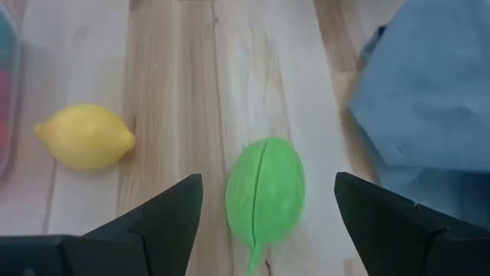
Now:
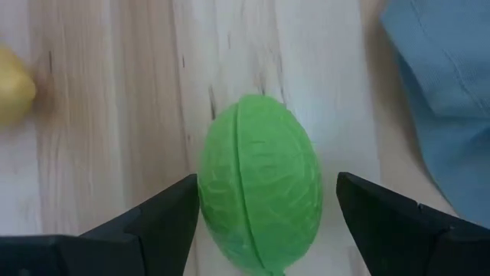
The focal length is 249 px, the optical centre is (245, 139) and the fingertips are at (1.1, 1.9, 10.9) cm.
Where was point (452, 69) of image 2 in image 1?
[392, 139]
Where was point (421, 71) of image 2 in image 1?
[375, 139]
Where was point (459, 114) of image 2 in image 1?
[401, 165]
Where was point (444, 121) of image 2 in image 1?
[395, 170]
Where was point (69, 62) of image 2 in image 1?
[147, 129]
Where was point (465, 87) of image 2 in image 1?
[401, 149]
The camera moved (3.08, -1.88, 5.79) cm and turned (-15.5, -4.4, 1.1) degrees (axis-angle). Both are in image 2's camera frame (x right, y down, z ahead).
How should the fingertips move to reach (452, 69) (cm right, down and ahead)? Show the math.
Same point in image 1: (392, 139)
Lens distortion: small
With the camera's turn undone = (392, 139) rotated by (15.5, 4.4, -1.1) degrees = (425, 65)
Disparity in x = 425 - 452 = -27 px
Pixels from centre = 425 - 245 = 180 px
Depth = (focal length * move right - pixels from centre * move ahead) / disparity = (249 * 3.08 - 180 * 5.79) / (-27) = (766.92 - 1042.2) / (-27) = -275.28 / (-27) = 10.2 cm
Right of the camera = (x - centre x) * depth / focal length = (452 - 245) * 10.2 / 249 = 8.5 cm
Down from the camera = (y - centre y) * depth / focal length = (69 - 139) * 10.2 / 249 = -2.9 cm
Offset = (right, down, depth) - fingertips = (8.5, -2.9, 10.2) - (1.1, 1.9, 10.9) = (7.4, -4.8, -0.7) cm
If I closed now, would that point be between the fingertips? no
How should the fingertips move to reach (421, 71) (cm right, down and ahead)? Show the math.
Same point in image 1: (375, 139)
Lens distortion: small
With the camera's turn undone = (375, 139) rotated by (15.5, 4.4, -1.1) degrees = (406, 65)
Disparity in x = 406 - 421 = -15 px
Pixels from centre = 406 - 245 = 161 px
Depth = (focal length * move right - pixels from centre * move ahead) / disparity = (249 * 3.08 - 161 * 5.79) / (-15) = (766.92 - 932.19) / (-15) = -165.27 / (-15) = 11.0 cm
Right of the camera ~ 7.9 cm
Down from the camera ~ -3.1 cm
Offset = (right, down, depth) - fingertips = (7.9, -3.1, 11.0) - (1.1, 1.9, 10.9) = (6.8, -5.0, 0.1) cm
If I closed now, would that point be between the fingertips? no
